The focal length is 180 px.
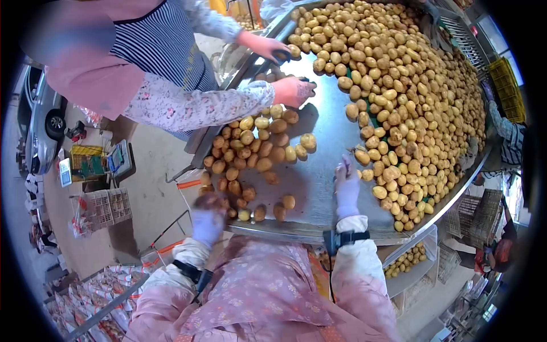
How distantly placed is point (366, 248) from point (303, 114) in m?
0.43

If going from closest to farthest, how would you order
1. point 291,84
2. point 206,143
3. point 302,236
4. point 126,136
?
point 291,84 < point 302,236 < point 206,143 < point 126,136

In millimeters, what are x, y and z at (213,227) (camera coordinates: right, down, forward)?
(-145, 157, 428)

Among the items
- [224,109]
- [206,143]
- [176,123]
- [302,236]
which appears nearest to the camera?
[176,123]

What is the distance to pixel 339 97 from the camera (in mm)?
517

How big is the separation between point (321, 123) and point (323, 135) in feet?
0.12

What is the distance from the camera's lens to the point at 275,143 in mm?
537

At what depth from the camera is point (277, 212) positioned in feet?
1.74

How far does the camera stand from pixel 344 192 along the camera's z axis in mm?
414

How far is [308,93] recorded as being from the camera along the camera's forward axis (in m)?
0.41

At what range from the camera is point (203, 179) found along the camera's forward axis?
0.57 meters

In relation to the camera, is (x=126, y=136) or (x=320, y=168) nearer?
(x=320, y=168)

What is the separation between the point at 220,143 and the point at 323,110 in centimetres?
34.2

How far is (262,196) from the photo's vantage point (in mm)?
582

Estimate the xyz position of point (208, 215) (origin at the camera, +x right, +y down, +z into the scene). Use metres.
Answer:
(-0.160, 0.129, 0.444)

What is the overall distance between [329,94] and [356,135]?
0.16 meters

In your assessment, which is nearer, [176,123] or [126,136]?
[176,123]

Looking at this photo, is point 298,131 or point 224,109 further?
point 298,131

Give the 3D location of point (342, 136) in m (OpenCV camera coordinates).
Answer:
(0.243, -0.104, 0.528)

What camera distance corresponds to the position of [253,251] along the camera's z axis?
0.61 m

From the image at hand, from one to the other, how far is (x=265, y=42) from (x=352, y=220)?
512 millimetres

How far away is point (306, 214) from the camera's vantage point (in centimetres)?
55.4

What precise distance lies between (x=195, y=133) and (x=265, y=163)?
0.800 ft
